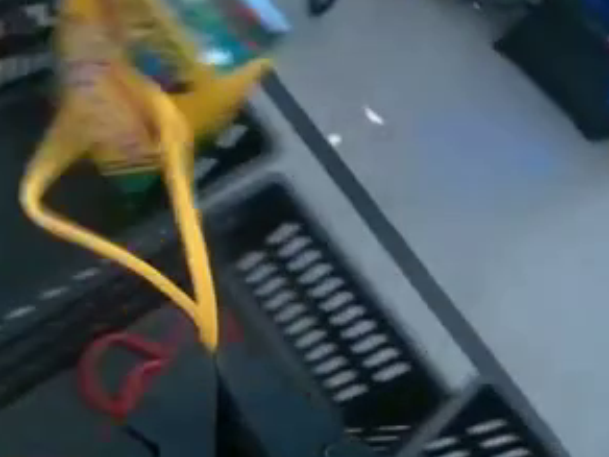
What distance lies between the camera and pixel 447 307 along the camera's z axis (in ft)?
5.762

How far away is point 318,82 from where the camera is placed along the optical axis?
188.9cm

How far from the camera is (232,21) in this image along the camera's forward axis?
22.8 cm

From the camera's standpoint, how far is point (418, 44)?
2.184 meters

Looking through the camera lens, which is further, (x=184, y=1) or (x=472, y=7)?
(x=472, y=7)

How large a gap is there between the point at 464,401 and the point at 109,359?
0.438ft

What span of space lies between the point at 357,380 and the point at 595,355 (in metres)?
1.827

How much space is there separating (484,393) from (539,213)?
6.282 feet

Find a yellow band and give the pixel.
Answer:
(117, 232)

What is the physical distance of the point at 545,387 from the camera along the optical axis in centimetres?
180.3

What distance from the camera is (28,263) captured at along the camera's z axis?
0.256 m

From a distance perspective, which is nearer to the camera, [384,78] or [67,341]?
[67,341]

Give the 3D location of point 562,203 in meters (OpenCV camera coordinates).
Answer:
(0.727, -0.069, 2.172)

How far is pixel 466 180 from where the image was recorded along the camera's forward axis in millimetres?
2010

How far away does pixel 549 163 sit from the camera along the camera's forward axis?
7.334 feet

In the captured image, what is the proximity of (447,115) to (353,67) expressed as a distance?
31.8 centimetres

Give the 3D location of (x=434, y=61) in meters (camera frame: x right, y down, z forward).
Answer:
(0.374, -0.501, 2.186)

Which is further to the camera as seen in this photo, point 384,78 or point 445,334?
point 384,78
